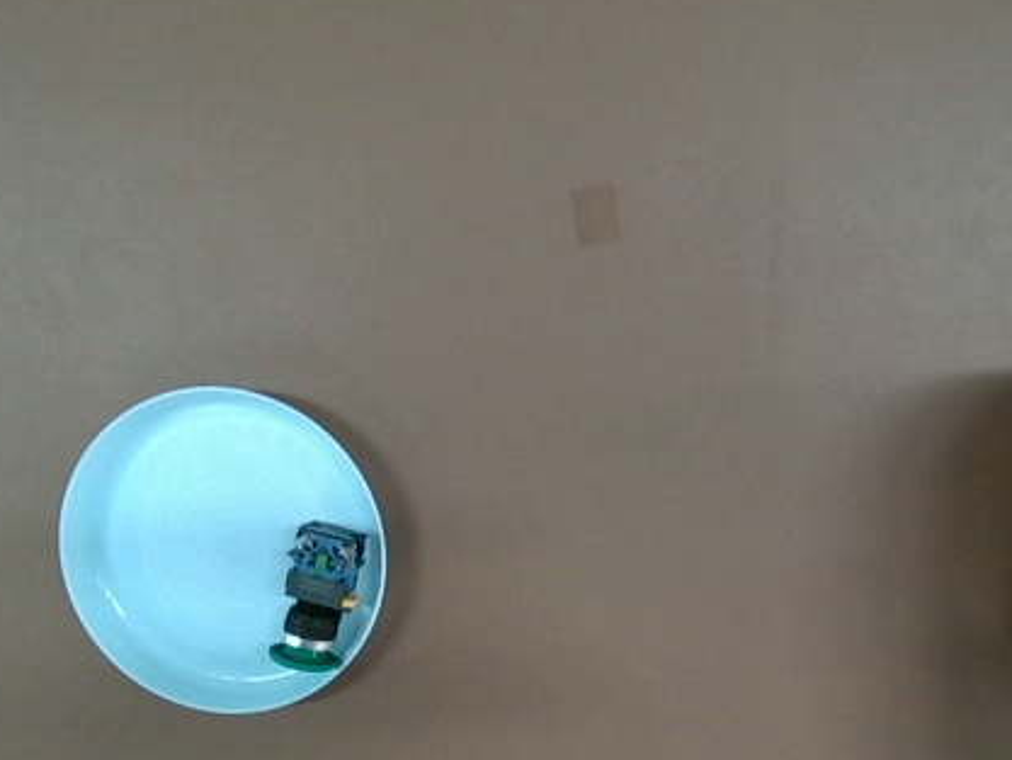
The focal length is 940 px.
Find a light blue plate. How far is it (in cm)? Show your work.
Location: (188, 498)
Edges: (61, 551), (384, 551)
Size in the image = 384 - 61 = 323 px
Real size ≈ 18.5 cm
Depth = focal length × real size / size in the image = 940 × 18.5 / 323 = 53.8 cm
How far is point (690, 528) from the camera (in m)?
0.524
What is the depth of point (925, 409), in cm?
50.8
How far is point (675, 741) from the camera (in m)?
0.543
